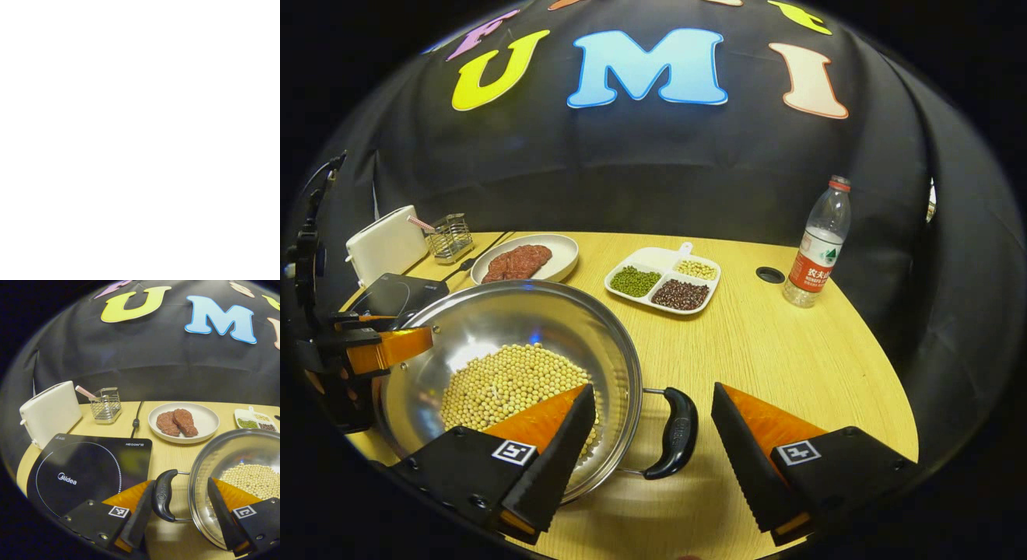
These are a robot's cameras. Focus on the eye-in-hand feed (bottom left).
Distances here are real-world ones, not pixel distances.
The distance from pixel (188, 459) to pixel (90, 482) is 0.21 m.
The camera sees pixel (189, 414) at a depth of 0.37 m.
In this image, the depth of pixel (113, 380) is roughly 0.57 m.
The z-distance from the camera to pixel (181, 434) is 0.32 m.
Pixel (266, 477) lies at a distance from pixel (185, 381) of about 0.52 m.
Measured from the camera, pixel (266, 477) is 0.12 m away.
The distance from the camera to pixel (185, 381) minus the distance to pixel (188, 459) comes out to 0.26 m.
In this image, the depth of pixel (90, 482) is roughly 0.18 m.
